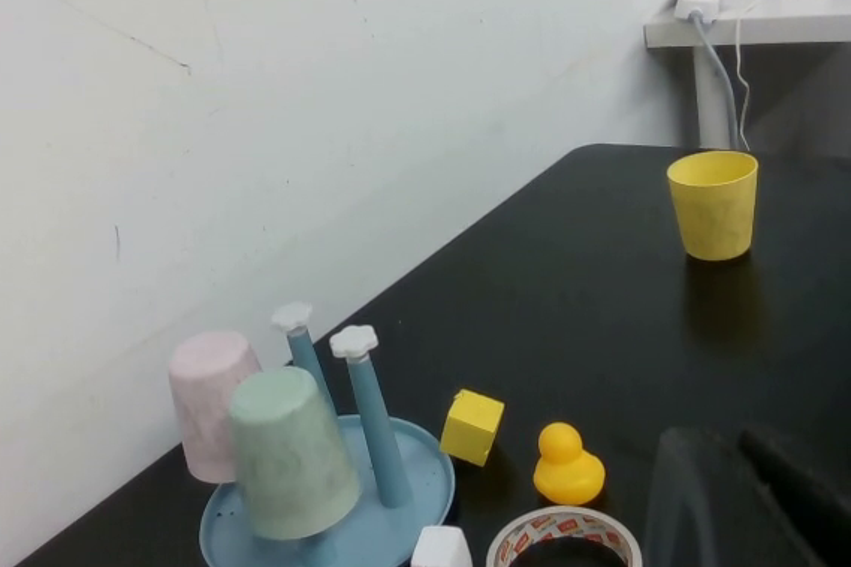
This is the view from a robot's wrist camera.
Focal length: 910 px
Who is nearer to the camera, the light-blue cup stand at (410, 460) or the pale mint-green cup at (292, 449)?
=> the pale mint-green cup
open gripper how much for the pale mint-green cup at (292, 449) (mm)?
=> 66 millimeters
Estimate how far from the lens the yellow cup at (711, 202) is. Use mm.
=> 836 millimeters
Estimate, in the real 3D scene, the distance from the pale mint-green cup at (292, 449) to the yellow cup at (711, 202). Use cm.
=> 49.7 centimeters
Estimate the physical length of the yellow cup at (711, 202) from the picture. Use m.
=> 0.109 meters
